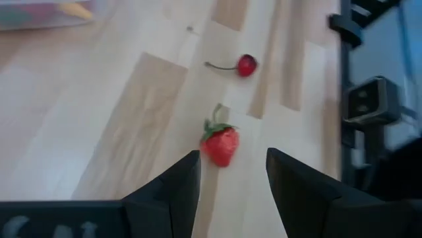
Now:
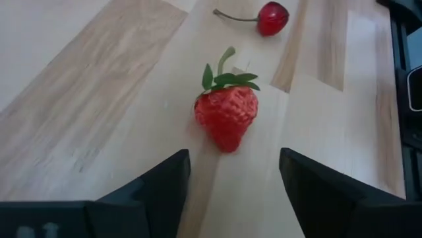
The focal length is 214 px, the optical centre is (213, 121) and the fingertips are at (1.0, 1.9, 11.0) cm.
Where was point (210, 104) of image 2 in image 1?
[210, 144]
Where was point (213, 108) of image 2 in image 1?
[212, 146]
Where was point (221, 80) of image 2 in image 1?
[215, 126]
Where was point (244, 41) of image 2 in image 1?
[228, 85]
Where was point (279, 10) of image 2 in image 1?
[250, 61]
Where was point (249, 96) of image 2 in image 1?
[233, 135]
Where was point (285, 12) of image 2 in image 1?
[255, 62]
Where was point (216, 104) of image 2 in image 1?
[214, 144]
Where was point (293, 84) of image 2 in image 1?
[264, 111]
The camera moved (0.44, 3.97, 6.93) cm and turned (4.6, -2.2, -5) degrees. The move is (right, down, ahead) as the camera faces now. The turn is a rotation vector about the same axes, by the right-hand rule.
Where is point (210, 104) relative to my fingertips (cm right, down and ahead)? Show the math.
Same point in image 1: (210, 144)
Lens distortion: small
Without the rotation = (210, 144) rotated by (-4.6, 2.2, 5) degrees = (215, 162)
Parallax in y = 162 − 104 = 58 px
Pixels from centre = 162 − 121 = 41 px
Depth = (focal length × move down − pixels from centre × move ahead) / parallax = (214 × 3.97 − 41 × 6.93) / 58 = (849.58 − 284.13) / 58 = 565.45 / 58 = 9.7 cm
Right of the camera = (x − centre x) × depth / focal length = (210 − 213) × 9.7 / 214 = -0.1 cm
Down from the camera = (y − centre y) × depth / focal length = (104 − 121) × 9.7 / 214 = -0.8 cm
Offset = (right, down, depth) − fingertips = (-0.1, -0.8, 9.7) − (1.0, 1.9, 11.0) = (-1.1, -2.7, -1.3) cm
Between the fingers? no
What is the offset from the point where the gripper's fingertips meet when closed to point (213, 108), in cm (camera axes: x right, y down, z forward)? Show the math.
Same point in image 1: (212, 146)
Lens distortion: small
Without the rotation = (212, 146) rotated by (-4.6, 2.2, 5) degrees = (217, 164)
Parallax in y = 164 − 108 = 56 px
Pixels from centre = 164 − 121 = 43 px
Depth = (focal length × move down − pixels from centre × move ahead) / parallax = (214 × 3.97 − 43 × 6.93) / 56 = (849.58 − 297.99) / 56 = 551.59 / 56 = 9.8 cm
Right of the camera = (x − centre x) × depth / focal length = (213 − 213) × 9.8 / 214 = 0.0 cm
Down from the camera = (y − centre y) × depth / focal length = (108 − 121) × 9.8 / 214 = -0.6 cm
Offset = (right, down, depth) − fingertips = (0.0, -0.6, 9.8) − (1.0, 1.9, 11.0) = (-1.0, -2.5, -1.2) cm
Between the fingers? no
